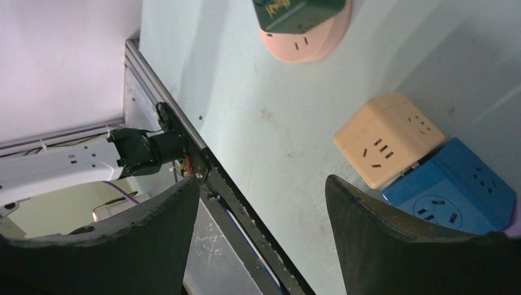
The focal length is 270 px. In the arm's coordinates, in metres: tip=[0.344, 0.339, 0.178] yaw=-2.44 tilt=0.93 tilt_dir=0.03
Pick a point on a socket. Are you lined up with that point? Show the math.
Socket: pixel (387, 136)
Where the gripper would land if it went straight down: (355, 137)
Offset right in the picture ≈ 0.026 m
Offset up in the picture ≈ 0.006 m
Picture right, in the arm's axes = (cos(yaw), sin(yaw)) = (cos(-2.44), sin(-2.44)) = (-0.764, -0.645)
Picture up, in the arm's axes = (-sin(yaw), cos(yaw)) = (0.645, -0.764)
Move = offset right · picture right + offset up · picture up = 0.026 · (-0.764, -0.645) + 0.006 · (0.645, -0.764) = (-0.016, -0.021) m
Goal = tip + move = (0.344, 0.339) + (-0.016, -0.021) = (0.328, 0.318) m
Distance to move = √((-0.016)² + (-0.021)²) = 0.026 m
Lined up (within 0.02 m)? 0.026 ≥ 0.02, so no
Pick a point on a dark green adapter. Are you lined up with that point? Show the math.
Dark green adapter: pixel (288, 16)
Where the gripper would land if it went straight down: (355, 137)
Offset right in the picture ≈ -0.055 m
Offset up in the picture ≈ 0.092 m
Picture right, in the arm's axes = (cos(yaw), sin(yaw)) = (cos(-2.44), sin(-2.44)) = (-0.764, -0.645)
Picture up, in the arm's axes = (-sin(yaw), cos(yaw)) = (0.645, -0.764)
Move = offset right · picture right + offset up · picture up = -0.055 · (-0.764, -0.645) + 0.092 · (0.645, -0.764) = (0.101, -0.035) m
Goal = tip + move = (0.344, 0.339) + (0.101, -0.035) = (0.445, 0.304) m
Distance to move = √(0.101² + (-0.035)²) = 0.107 m
Lined up (within 0.02 m)? 0.107 ≥ 0.02, so no
